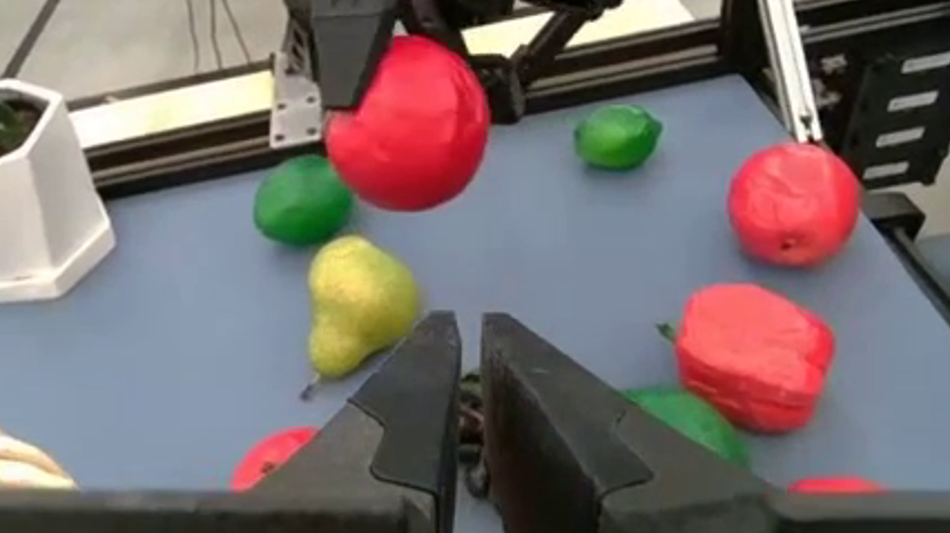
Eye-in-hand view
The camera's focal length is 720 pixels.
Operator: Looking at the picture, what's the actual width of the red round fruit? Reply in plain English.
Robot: It measures about 0.064 metres.
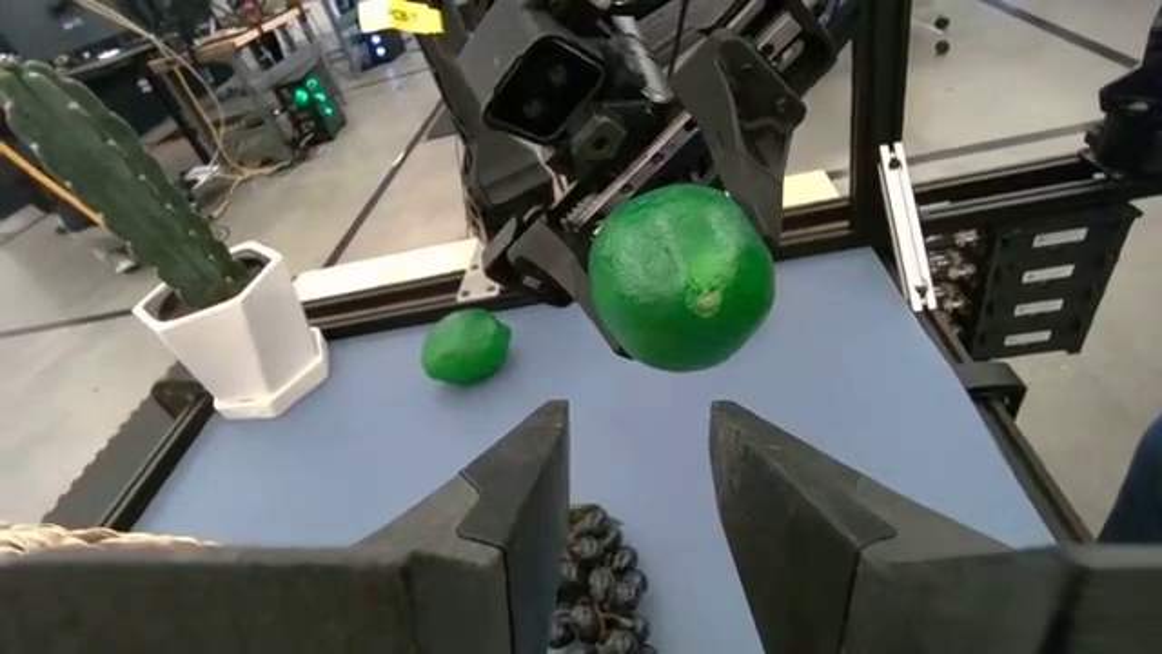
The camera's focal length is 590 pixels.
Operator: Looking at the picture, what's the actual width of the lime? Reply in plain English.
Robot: It measures about 0.059 metres.
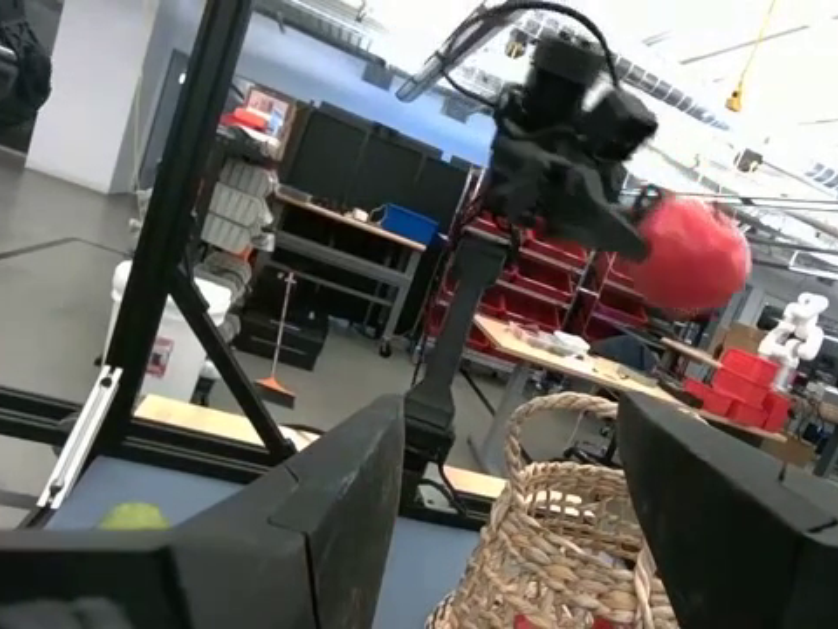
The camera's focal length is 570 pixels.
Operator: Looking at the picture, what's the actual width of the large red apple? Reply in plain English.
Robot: It measures about 0.081 metres.
